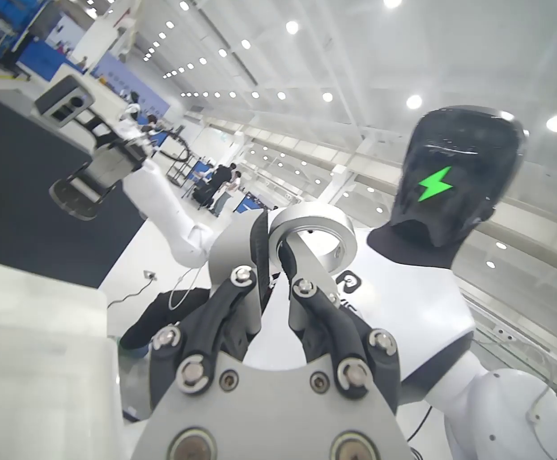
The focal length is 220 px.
Q1. I want to know how far pixel <393, 326> is from the camera. Use meters. Just the number.
A1. 0.26

Q2. Pixel <184, 338> to pixel <367, 205>, how far (meters)? Just the number.
A2. 6.26

Q3. Measured from the camera, is pixel <278, 188> farther than pixel <366, 352>? (yes/no)
A3. yes

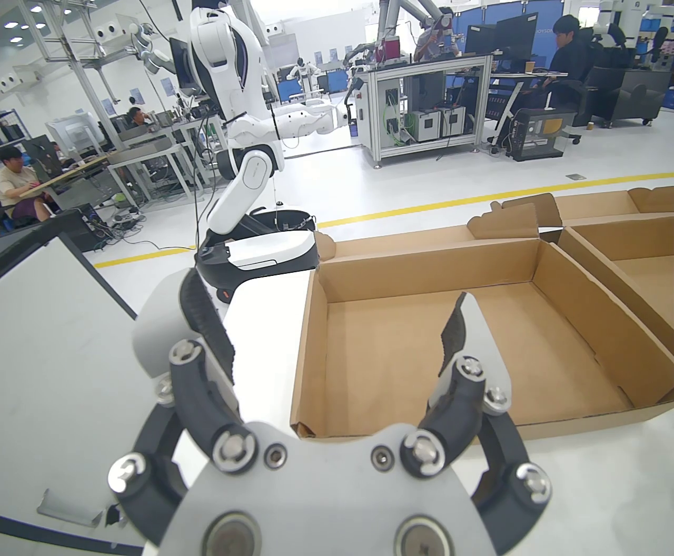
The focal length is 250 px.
Q4. I want to know how far pixel <156, 269> is from the camera. Use meters. Just the number.
A4. 2.09

Q5. Pixel <485, 99> to pixel <435, 91>, how far (meters)? Just the number.
A5. 0.61

Q6. Measured from the camera, is pixel <254, 174> farther than pixel <344, 49>? (yes/no)
A6. no

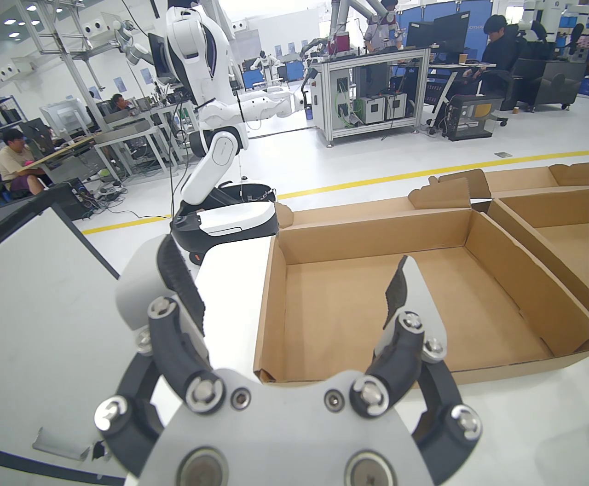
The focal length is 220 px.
Q7. I want to know how far pixel <386, 72> is from the camera. Use meters. Just the number.
A7. 2.83

Q8. Pixel <86, 167> to pixel <355, 121>, how far (meters)? Just the number.
A8. 3.96

Q9. Measured from the camera, is pixel <362, 256> farther than pixel <86, 167>? (yes/no)
A9. no

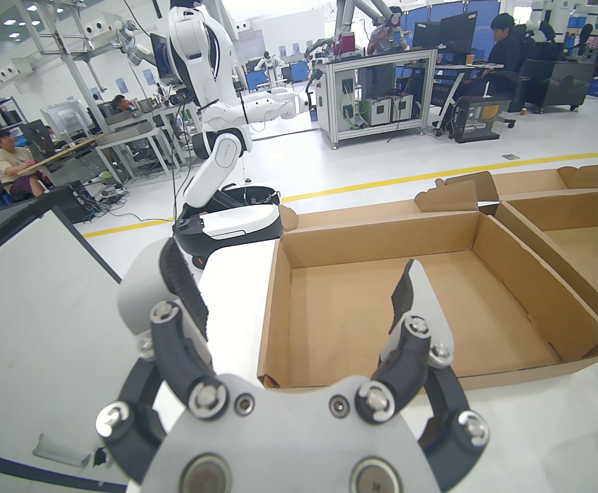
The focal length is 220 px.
Q10. I want to know how far pixel <149, 102> is from the camera. Use meters. Just the number.
A10. 3.17

Q11. Pixel <116, 352> to pixel <516, 301>, how far (meters)? Just the number.
A11. 0.71

Q12. Measured from the camera, is pixel <468, 172> farther than pixel <86, 470>? (yes/no)
A12. yes

